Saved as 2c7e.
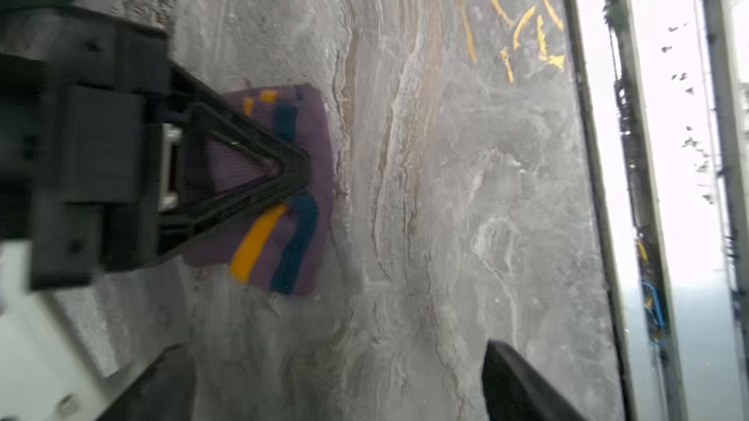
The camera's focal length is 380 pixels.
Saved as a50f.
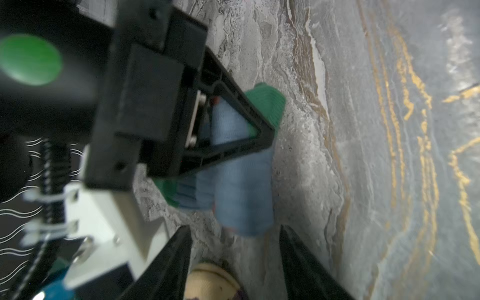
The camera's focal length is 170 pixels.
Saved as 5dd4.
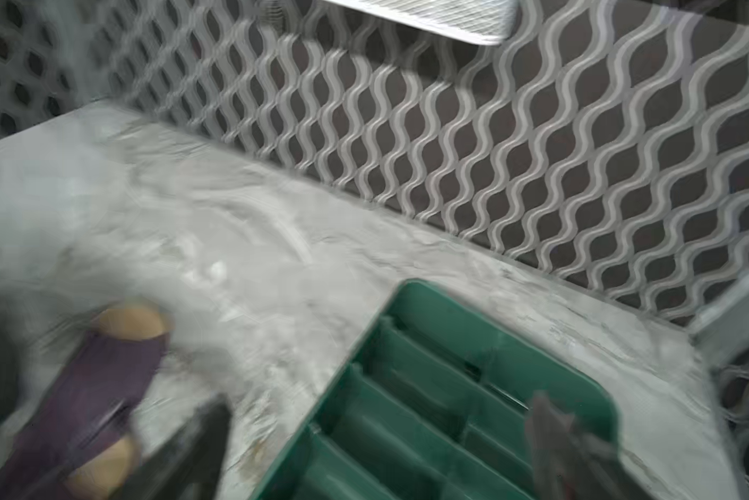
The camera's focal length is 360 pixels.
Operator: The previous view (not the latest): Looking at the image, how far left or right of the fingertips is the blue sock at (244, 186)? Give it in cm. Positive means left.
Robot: -0.7
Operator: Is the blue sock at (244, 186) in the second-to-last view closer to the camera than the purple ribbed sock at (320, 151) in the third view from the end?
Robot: yes
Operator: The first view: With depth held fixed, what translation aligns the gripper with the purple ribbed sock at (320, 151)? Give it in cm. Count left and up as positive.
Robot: +0.9, +0.2
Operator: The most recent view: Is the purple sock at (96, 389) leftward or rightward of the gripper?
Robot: left
